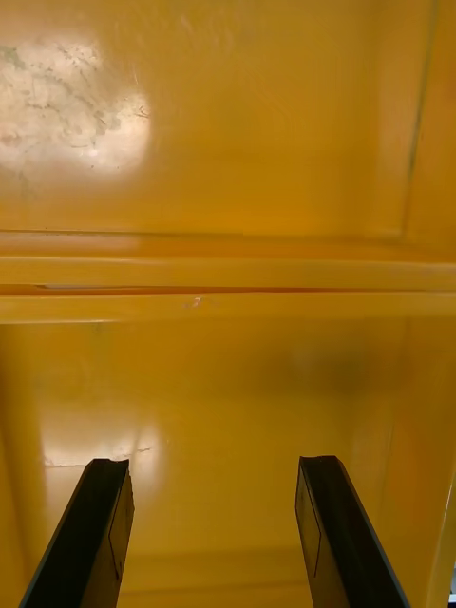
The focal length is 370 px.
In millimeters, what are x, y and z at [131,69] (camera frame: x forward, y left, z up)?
(218, 52, 133)

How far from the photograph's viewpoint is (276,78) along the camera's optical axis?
0.737 ft

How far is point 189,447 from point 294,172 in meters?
0.215

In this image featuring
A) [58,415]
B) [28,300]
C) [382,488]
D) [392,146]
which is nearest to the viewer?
[28,300]

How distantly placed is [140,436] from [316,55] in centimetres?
28.5

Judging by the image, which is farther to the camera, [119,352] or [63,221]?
[119,352]

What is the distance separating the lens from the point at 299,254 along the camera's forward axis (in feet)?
0.673

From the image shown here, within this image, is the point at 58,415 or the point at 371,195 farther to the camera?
the point at 58,415

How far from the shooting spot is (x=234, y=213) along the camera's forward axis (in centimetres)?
24.3

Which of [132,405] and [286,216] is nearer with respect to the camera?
[286,216]

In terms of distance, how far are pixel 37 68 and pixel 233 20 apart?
11.7 cm

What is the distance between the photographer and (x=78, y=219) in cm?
23.8

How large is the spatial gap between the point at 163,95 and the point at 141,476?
0.272m

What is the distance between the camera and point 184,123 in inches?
8.97

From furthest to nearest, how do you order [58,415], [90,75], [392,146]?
[58,415], [392,146], [90,75]

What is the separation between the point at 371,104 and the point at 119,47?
0.157 metres

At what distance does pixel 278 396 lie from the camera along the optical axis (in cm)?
28.1

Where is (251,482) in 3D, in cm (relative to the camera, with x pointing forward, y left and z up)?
(30.0, -2.6, -15.1)

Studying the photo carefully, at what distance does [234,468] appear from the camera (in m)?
0.295

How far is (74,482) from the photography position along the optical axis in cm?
28.9

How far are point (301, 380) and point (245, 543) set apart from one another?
0.158m

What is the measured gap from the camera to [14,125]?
0.221 meters

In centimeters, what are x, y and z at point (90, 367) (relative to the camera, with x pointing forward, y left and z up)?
(26.5, 9.1, -5.1)
